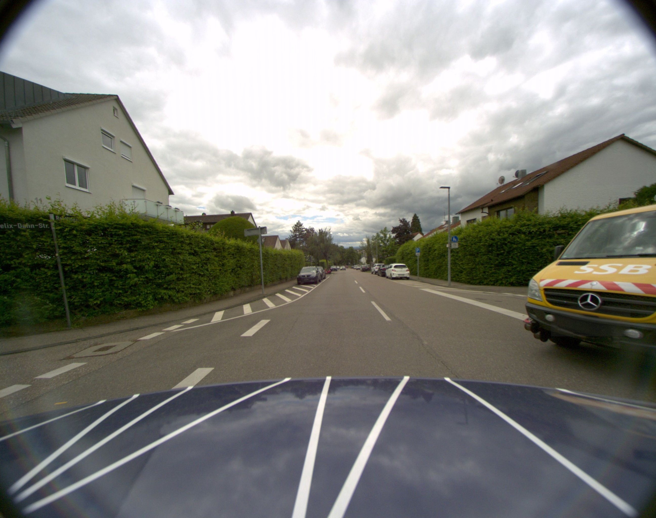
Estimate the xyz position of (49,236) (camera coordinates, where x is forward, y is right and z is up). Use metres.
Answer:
(5.50, -6.68, 0.61)

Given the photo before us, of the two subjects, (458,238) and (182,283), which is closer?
(182,283)

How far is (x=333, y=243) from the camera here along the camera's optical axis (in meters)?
47.0

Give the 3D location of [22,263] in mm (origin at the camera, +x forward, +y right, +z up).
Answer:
(5755, -7658, -52)

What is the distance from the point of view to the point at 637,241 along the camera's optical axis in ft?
13.5

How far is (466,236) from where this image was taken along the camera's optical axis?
15.6 meters

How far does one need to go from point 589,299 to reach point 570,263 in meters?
1.31

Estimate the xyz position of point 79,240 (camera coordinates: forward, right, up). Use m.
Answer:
(5.86, -6.35, 0.54)

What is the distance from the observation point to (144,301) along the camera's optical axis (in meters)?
7.09

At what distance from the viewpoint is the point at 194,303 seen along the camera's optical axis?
892 cm

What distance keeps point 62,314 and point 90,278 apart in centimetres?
101

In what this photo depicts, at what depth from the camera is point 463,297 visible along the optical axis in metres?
10.7

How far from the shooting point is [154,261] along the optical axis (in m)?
7.17

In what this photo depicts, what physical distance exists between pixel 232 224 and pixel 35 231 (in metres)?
9.73

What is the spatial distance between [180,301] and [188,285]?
689 mm

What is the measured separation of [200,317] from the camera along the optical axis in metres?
7.66

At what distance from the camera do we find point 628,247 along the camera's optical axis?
4024 millimetres

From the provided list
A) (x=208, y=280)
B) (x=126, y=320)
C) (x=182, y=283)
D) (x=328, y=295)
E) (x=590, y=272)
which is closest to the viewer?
(x=590, y=272)

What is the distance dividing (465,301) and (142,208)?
756 inches

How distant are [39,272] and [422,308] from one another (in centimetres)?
1123

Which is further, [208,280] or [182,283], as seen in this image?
[208,280]

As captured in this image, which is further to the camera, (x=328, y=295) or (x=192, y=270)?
(x=328, y=295)

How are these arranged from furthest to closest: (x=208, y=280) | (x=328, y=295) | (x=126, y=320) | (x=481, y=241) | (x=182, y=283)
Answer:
(x=481, y=241), (x=328, y=295), (x=208, y=280), (x=182, y=283), (x=126, y=320)
